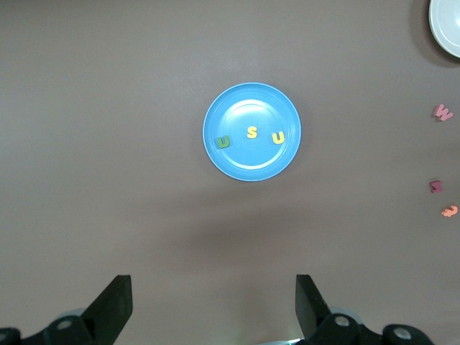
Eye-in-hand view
- What's the blue plate's width (cm)?
= 19.8
